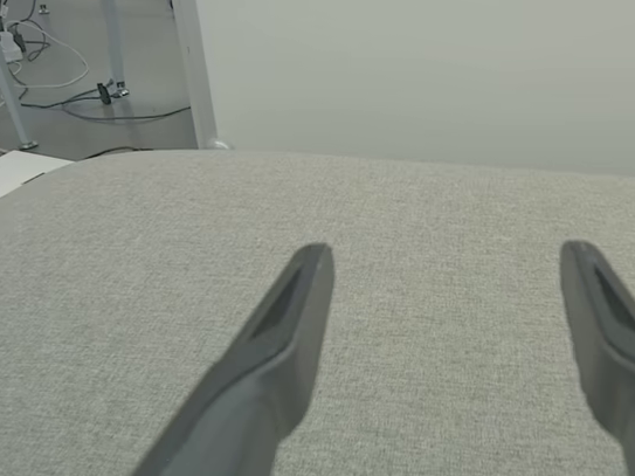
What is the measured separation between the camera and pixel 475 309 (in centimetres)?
28.5

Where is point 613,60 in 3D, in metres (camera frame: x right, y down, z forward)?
(0.316, -0.193, 0.563)

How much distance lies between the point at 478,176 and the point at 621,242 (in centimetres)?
12.7

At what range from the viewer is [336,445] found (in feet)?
0.758

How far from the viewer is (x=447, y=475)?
0.214 m

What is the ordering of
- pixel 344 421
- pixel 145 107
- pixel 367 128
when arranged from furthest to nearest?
pixel 145 107, pixel 367 128, pixel 344 421

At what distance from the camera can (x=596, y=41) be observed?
55.9cm

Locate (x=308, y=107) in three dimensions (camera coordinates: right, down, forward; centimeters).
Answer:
(-1.0, -16.2, 70.8)

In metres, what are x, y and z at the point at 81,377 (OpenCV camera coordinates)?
(-0.104, 0.062, 0.279)

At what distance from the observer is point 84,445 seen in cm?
24.7

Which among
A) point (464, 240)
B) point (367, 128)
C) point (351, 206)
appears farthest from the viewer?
point (367, 128)

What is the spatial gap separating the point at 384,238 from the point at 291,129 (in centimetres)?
41.8

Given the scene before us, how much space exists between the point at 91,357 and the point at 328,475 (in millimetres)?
131

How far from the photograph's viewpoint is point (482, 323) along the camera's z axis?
0.905 ft

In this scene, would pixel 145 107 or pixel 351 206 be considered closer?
pixel 351 206

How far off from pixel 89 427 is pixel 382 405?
0.395 ft

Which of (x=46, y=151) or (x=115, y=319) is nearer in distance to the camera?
(x=115, y=319)

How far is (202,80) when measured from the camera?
0.730m

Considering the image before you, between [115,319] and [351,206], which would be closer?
[115,319]

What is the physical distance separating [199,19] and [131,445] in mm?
560

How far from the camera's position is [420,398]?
244mm

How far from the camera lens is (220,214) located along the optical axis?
38.7 centimetres

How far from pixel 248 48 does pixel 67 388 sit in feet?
1.666
